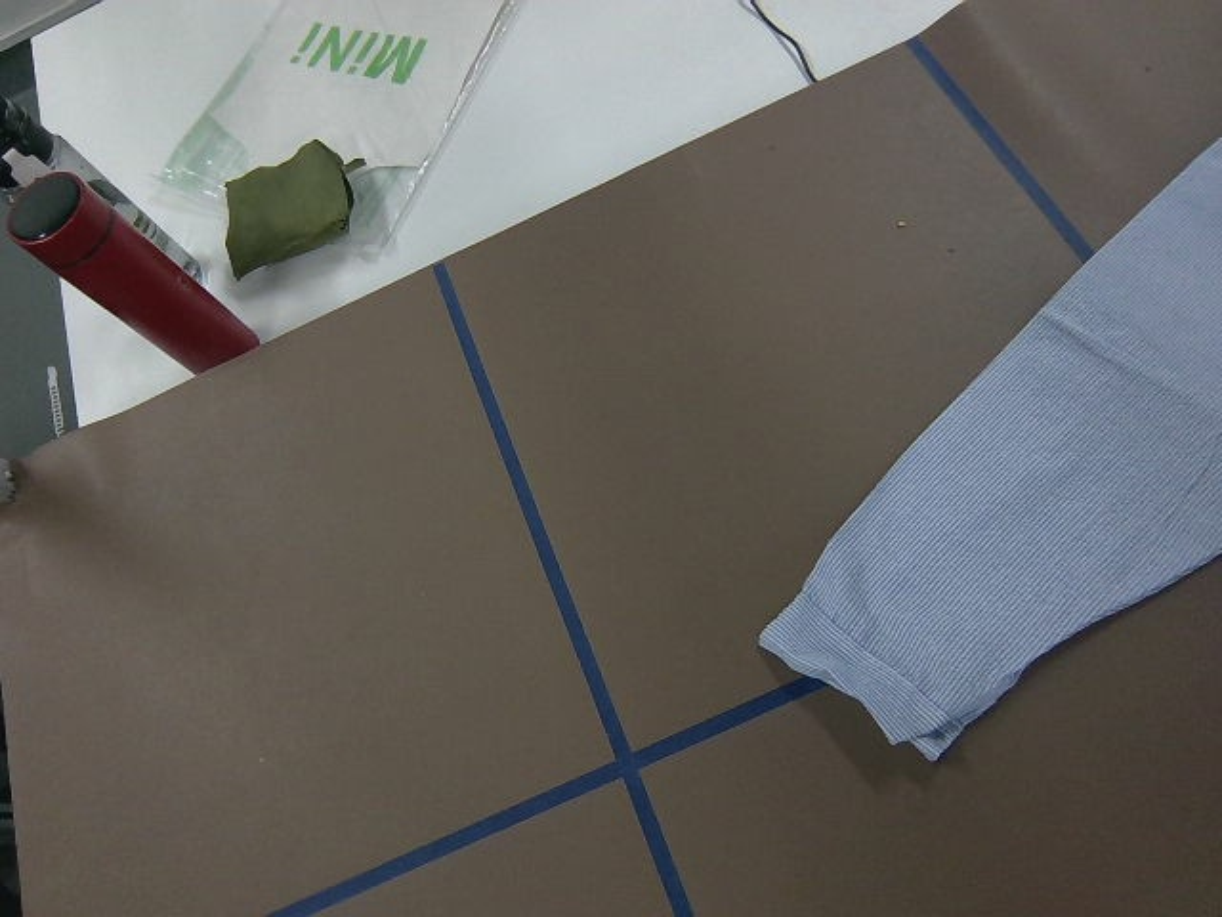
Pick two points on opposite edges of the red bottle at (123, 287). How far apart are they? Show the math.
True size ≈ 6.0 cm
Opposite edges: (105, 309), (156, 249)
Size in the image = √((156 − 105)² + (309 − 249)²) = 79 px
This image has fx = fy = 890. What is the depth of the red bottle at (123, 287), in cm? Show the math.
Distance from the camera = focal length × true size ÷ size in the image = 890 × 6.0 ÷ 79 = 67.6 cm
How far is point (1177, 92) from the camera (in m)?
0.61
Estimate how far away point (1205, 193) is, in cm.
57.4
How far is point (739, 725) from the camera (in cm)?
51.4
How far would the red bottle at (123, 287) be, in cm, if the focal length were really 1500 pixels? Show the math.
Distance from the camera = focal length × true size ÷ size in the image = 1500 × 6.0 ÷ 79 = 113.9 cm
